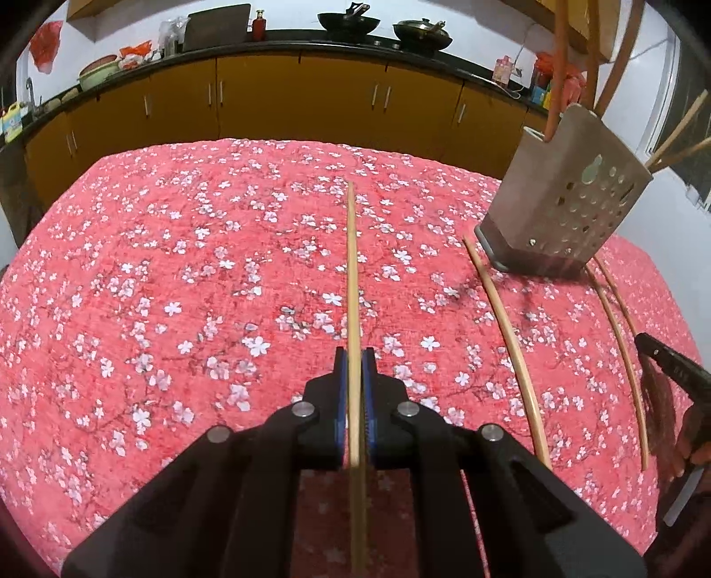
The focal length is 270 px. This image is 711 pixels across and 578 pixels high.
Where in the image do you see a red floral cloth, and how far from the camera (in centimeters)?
(177, 289), 13.7 centimeters

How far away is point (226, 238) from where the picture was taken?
6.66 inches

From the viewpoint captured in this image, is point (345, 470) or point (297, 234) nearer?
point (345, 470)

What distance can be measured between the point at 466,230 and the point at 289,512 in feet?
0.764

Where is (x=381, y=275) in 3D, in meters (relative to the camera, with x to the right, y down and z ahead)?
(0.017, -0.009, 0.170)

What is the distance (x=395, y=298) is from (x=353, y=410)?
7.8 centimetres

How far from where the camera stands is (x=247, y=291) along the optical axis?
14.5cm

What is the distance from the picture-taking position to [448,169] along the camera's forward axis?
11.79 inches

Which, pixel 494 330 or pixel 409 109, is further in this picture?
pixel 409 109

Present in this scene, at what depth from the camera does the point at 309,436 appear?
69mm

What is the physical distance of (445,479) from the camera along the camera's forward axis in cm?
5.0

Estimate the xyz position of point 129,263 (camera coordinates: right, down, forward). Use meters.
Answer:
(-0.154, -0.018, 0.140)

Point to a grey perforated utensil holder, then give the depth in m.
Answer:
(565,195), 0.138 m

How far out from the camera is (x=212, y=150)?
0.823 feet

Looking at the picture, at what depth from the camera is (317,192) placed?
0.712ft

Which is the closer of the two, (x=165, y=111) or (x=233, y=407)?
(x=233, y=407)

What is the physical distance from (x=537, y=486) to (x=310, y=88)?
4.315 ft

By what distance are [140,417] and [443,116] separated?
1.436 meters

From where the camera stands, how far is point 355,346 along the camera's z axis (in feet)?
0.394

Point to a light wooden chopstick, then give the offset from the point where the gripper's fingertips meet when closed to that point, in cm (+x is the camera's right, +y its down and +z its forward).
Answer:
(353, 266), offset (-0.1, -4.9, 2.9)
